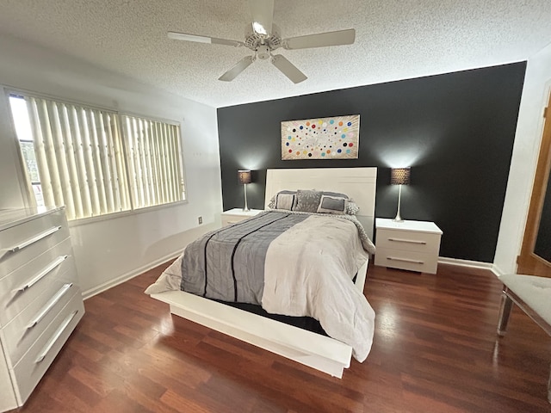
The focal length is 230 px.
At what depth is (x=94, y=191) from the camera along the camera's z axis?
247cm

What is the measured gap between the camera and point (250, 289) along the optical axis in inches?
68.4

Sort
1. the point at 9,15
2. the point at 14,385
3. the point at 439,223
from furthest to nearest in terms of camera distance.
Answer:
the point at 439,223, the point at 9,15, the point at 14,385

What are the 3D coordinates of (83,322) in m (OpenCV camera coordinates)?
(-1.68, 1.01, 2.00)

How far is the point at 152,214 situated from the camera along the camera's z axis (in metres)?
3.11

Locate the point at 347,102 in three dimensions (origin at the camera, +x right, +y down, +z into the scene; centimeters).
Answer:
(101, -145, 321)

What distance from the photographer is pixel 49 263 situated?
1.64 metres

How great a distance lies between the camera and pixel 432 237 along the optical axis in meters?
2.61

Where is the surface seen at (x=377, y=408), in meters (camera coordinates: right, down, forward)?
(0.55, 1.10, 1.24)

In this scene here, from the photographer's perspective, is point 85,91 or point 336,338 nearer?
point 336,338

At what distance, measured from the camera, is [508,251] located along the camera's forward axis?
8.29 feet

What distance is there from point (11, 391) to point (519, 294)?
3036 mm

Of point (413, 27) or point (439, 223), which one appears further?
point (439, 223)

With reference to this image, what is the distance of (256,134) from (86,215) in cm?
258

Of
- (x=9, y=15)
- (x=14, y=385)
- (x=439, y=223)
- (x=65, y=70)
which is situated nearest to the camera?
(x=14, y=385)

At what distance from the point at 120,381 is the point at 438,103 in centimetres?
399

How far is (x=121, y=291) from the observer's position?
2492 millimetres

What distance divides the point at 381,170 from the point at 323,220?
131cm

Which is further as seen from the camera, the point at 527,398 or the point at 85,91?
the point at 85,91

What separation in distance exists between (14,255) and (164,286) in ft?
3.16

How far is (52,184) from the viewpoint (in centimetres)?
213

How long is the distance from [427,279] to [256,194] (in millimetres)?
2736

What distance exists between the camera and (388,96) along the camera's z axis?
298cm
